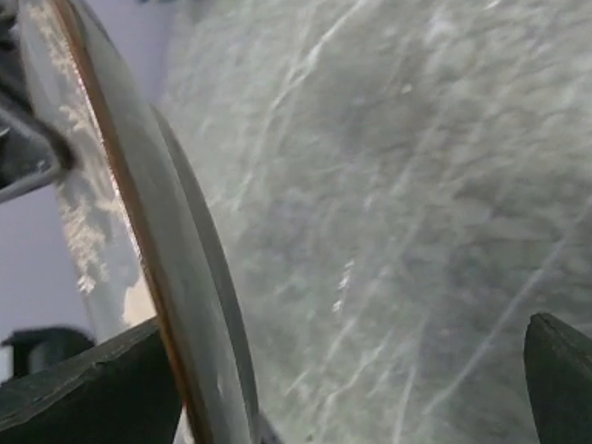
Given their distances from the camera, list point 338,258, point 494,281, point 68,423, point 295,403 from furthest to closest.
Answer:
point 295,403, point 338,258, point 494,281, point 68,423

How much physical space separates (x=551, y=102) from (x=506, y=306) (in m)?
0.09

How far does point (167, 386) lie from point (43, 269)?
2.497 feet

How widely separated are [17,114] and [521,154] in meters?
0.21

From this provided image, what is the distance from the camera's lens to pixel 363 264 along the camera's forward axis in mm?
356

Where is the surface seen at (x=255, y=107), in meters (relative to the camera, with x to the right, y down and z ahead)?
(-0.033, -0.096, 0.522)

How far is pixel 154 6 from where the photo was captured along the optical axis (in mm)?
786

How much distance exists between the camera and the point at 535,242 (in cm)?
24.3

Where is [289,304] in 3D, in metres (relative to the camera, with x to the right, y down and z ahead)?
(-0.004, 0.059, 0.435)

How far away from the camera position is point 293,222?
440 mm

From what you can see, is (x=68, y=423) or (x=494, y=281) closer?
(x=68, y=423)

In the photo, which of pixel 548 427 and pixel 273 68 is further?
pixel 273 68

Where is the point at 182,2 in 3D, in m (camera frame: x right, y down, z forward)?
(-0.131, -0.260, 0.750)

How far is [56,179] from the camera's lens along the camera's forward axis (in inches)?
10.77

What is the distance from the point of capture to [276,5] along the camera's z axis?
505 millimetres

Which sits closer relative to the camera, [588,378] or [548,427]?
[588,378]

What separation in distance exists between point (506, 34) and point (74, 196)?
0.20 m

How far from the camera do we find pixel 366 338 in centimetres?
34.5

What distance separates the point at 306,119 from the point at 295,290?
12.2cm

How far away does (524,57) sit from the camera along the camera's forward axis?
0.26 meters

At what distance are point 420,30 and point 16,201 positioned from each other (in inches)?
24.68

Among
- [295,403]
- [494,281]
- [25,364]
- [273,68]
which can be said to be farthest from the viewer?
[25,364]

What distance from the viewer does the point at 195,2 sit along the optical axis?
2.313 feet
